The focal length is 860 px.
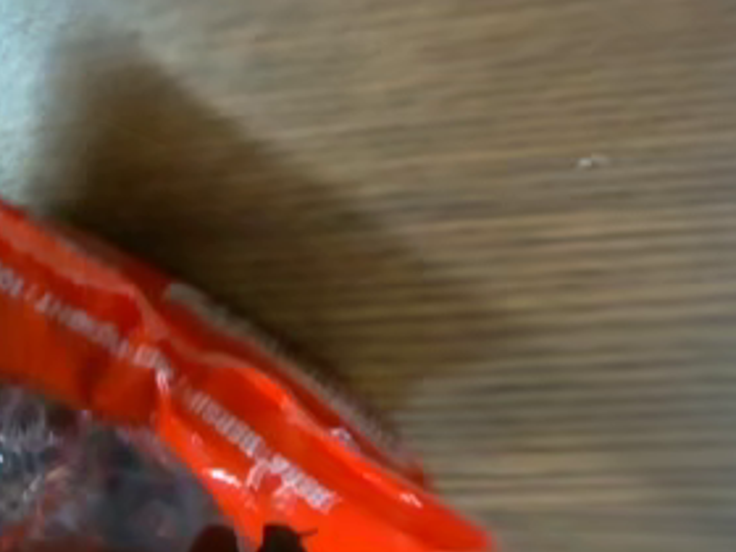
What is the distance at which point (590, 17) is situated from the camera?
0.124m

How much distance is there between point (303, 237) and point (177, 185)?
0.076 feet

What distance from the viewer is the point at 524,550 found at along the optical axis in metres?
0.154

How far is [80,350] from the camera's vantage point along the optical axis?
10.9cm

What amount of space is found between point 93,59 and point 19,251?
43mm

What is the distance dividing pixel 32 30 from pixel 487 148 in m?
0.077

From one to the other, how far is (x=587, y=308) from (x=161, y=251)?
2.77 inches

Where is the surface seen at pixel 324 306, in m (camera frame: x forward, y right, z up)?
(0.144, -0.008, -0.005)

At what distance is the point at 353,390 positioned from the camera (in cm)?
14.9

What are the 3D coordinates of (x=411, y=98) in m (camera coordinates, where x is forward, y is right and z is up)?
(0.131, 0.006, 0.027)

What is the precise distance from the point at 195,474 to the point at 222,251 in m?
0.043

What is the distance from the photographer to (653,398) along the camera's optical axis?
141 mm

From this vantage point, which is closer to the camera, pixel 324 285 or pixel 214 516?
pixel 214 516

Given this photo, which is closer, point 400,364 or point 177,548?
point 177,548

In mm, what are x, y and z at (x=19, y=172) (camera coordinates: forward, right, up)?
(144, -62, 18)

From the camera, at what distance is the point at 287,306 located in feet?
0.476

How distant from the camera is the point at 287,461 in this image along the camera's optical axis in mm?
111

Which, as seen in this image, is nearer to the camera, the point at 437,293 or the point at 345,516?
the point at 345,516

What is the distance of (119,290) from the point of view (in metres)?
0.111

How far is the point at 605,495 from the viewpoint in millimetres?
148

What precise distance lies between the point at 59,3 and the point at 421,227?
0.070 meters
